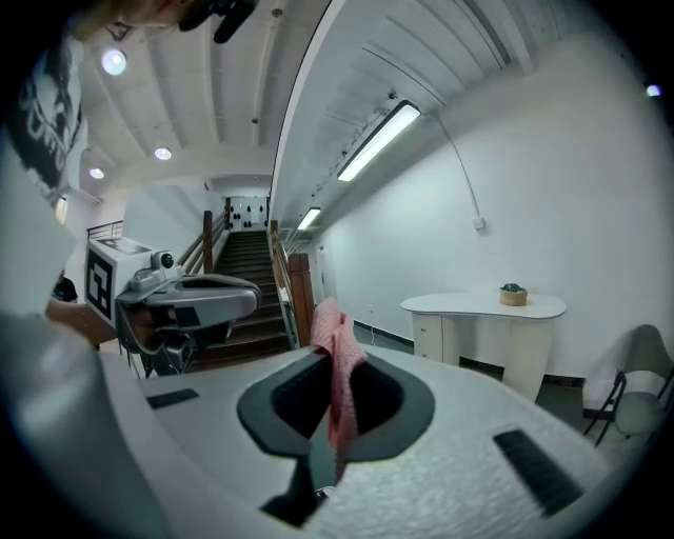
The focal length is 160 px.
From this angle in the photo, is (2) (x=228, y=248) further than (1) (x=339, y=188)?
Yes

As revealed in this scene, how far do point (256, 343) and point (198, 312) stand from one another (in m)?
1.89

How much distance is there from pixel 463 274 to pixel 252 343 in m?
2.30

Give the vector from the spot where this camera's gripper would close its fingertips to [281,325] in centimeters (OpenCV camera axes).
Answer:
(-72.3, 74.1, 176.2)

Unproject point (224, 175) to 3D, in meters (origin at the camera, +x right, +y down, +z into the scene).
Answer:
(-4.001, -3.084, 4.415)

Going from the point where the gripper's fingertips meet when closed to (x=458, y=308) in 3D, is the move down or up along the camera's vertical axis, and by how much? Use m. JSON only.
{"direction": "down", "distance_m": 0.249}

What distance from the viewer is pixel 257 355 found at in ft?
5.16

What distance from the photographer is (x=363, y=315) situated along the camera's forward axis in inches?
108.39

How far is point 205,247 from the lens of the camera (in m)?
2.51

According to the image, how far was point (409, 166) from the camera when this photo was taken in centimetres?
161.4

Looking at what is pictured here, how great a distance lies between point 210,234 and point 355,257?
9.678 feet

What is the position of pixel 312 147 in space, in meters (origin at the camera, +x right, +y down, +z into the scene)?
(-0.328, -1.403, 1.664)

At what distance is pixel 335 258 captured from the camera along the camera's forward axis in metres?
3.58

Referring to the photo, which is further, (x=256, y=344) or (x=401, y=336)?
(x=401, y=336)

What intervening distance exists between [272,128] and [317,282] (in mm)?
5176

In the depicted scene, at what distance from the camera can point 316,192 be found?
2773 mm

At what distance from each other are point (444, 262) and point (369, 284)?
1332 mm

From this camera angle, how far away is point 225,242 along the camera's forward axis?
12.717 ft

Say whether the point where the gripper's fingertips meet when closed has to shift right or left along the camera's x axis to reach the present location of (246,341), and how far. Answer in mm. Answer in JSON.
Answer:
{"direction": "left", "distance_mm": 1047}

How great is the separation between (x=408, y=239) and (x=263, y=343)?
2.08 metres

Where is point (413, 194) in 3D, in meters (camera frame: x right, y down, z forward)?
(0.845, -0.790, 1.632)

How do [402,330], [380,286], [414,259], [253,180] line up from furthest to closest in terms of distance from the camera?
[253,180], [380,286], [402,330], [414,259]

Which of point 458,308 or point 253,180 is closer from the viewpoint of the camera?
point 458,308

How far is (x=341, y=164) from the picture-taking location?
2076 mm

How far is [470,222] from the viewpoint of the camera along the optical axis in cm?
113.2

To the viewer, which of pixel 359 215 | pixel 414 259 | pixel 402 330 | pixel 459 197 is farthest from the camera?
pixel 359 215

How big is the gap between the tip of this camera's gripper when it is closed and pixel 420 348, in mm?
1339
